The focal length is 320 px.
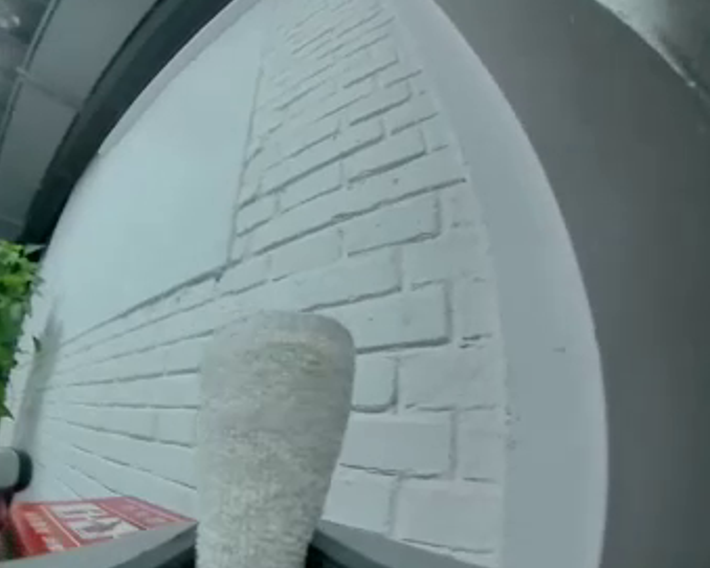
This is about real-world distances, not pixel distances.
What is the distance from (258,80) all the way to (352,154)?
540mm

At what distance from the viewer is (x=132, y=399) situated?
0.517 meters

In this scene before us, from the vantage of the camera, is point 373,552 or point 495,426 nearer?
point 373,552

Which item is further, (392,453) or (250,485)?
(392,453)

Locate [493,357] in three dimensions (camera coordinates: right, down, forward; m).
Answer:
(0.123, 0.059, 0.278)

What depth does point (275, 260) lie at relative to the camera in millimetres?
470

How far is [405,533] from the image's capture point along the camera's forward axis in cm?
23.5

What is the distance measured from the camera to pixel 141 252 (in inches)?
29.93

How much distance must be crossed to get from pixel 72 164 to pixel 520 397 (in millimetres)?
3436

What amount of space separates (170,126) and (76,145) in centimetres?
196.4

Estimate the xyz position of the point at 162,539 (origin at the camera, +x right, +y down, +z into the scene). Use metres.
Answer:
(-0.050, 0.069, 0.057)

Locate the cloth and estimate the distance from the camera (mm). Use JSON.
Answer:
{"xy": [267, 472], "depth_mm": 71}

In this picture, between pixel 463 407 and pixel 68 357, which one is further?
pixel 68 357

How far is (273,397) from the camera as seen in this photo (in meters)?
0.078

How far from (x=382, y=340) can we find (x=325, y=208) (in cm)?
21.9

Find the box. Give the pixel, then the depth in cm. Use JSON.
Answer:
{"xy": [86, 518], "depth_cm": 21.7}

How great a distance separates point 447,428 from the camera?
0.268 m

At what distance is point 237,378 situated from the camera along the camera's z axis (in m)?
0.079

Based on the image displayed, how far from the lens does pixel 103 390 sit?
1.946 ft
